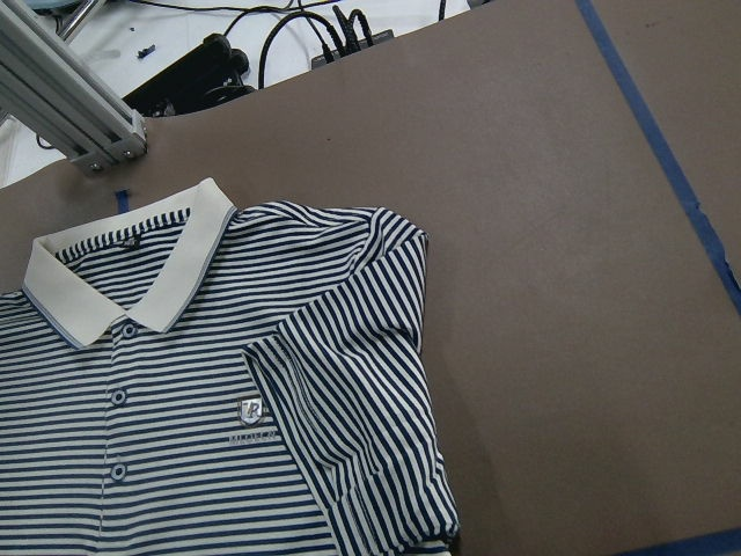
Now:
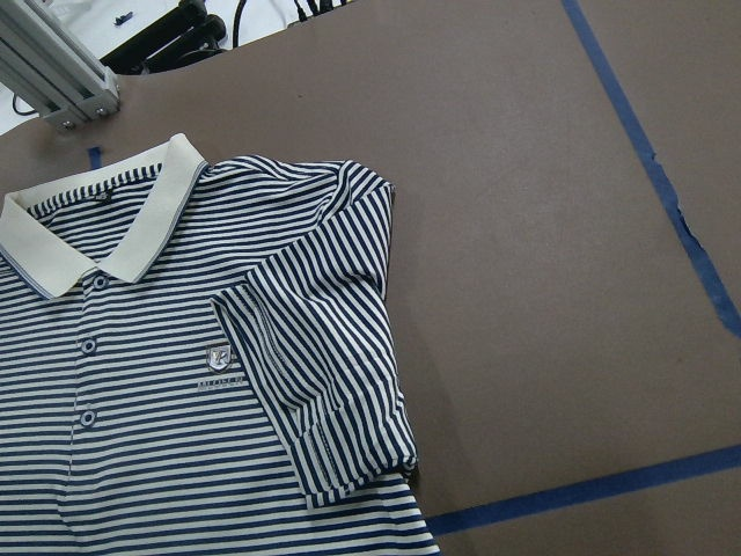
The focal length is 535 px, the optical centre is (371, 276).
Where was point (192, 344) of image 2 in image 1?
[223, 396]
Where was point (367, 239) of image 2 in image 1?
[402, 291]
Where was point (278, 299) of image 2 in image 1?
[310, 352]
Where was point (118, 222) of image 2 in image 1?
[147, 268]
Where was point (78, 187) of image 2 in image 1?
[106, 232]
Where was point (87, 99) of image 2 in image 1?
[115, 142]
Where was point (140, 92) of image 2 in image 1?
[167, 134]
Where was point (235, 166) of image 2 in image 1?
[265, 212]
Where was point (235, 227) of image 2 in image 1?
[265, 275]
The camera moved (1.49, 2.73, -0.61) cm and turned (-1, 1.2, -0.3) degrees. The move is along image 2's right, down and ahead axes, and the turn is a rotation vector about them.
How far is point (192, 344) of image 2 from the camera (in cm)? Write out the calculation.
Same point in image 1: (223, 396)
Lens distortion: small
With the camera's turn undone = (223, 396) rotated by (1, -1.2, 0.3) degrees = (211, 386)
Shift in y = 386 - 344 = 42 px
Pixels from centre = 386 - 276 = 110 px
Depth = (focal length * move down - pixels from centre * move ahead) / shift = (535 * 2.73 - 110 * (-0.61)) / 42 = (1460.55 - (-67.1)) / 42 = 1527.65 / 42 = 36.4 cm
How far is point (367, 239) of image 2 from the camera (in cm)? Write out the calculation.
Same point in image 1: (402, 291)
Lens distortion: small
With the camera's turn undone = (402, 291) rotated by (1, -1.2, 0.3) degrees = (391, 282)
Shift in y = 282 - 239 = 43 px
Pixels from centre = 282 - 276 = 6 px
Depth = (focal length * move down - pixels from centre * move ahead) / shift = (535 * 2.73 - 6 * (-0.61)) / 43 = (1460.55 - (-3.66)) / 43 = 1464.21 / 43 = 34.1 cm
